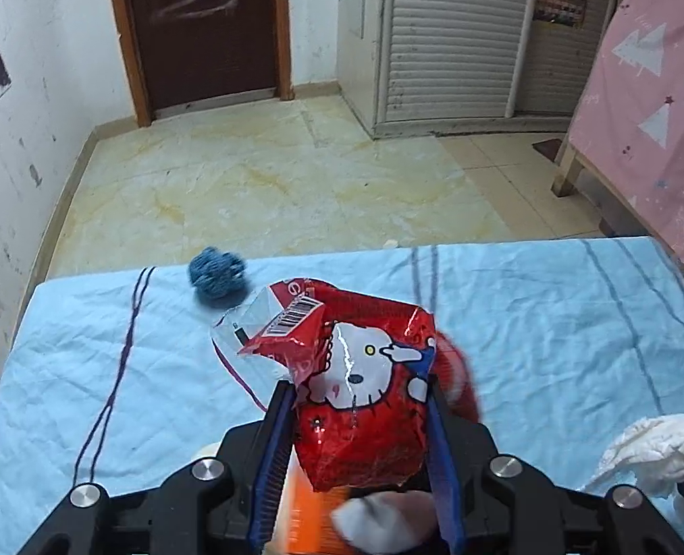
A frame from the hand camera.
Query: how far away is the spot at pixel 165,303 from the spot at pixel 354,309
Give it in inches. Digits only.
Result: 8.1
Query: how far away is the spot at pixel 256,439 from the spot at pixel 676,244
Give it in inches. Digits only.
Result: 59.6
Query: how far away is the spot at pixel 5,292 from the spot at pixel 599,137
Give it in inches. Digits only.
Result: 85.9
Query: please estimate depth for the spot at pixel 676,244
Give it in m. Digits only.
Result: 1.063
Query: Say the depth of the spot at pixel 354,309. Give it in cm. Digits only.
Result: 12.1
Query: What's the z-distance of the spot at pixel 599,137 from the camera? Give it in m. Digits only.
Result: 1.303
